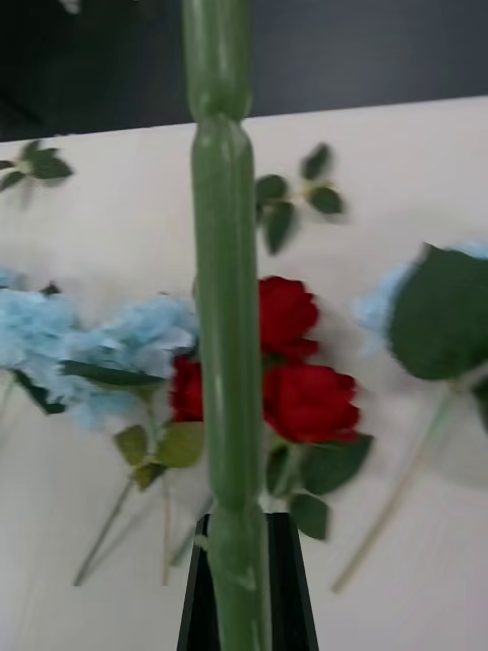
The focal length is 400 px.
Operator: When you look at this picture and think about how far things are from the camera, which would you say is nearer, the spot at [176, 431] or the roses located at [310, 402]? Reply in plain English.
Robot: That's the roses located at [310, 402].
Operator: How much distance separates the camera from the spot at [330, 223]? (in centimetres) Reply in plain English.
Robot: 40.1 centimetres.
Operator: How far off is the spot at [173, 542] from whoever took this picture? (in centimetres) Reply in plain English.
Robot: About 40.9 centimetres.
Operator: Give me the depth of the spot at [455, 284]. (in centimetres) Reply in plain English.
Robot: That's 26.3 centimetres.
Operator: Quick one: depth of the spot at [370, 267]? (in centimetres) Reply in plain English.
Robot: Maybe 37.7 centimetres.
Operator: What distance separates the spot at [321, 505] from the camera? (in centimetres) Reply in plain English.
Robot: 34.9 centimetres or so.
